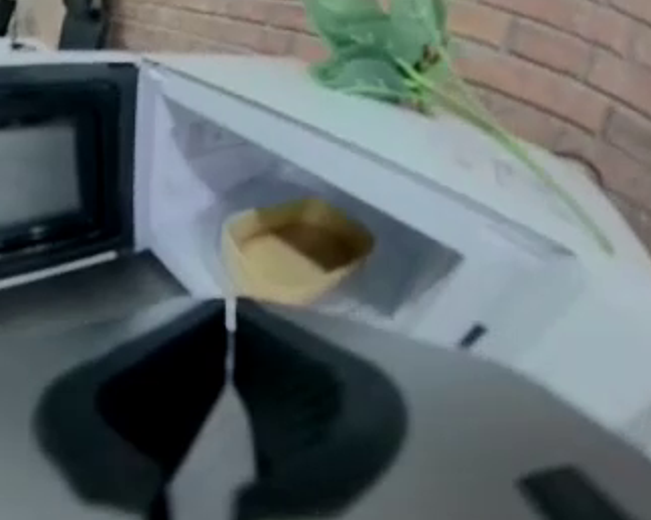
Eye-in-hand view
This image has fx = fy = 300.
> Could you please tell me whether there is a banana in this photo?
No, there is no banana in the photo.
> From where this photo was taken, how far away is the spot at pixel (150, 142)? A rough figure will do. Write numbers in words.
twenty-five centimetres
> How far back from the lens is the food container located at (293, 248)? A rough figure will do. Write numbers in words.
thirty-nine centimetres
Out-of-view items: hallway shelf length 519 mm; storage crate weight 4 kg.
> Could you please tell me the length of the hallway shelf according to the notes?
The hallway shelf is 519 mm long.
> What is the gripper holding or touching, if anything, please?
Nothing that can be seen
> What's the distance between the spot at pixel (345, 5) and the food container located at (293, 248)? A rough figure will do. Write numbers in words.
twenty-eight centimetres
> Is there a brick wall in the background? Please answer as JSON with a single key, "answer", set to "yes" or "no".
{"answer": "yes"}
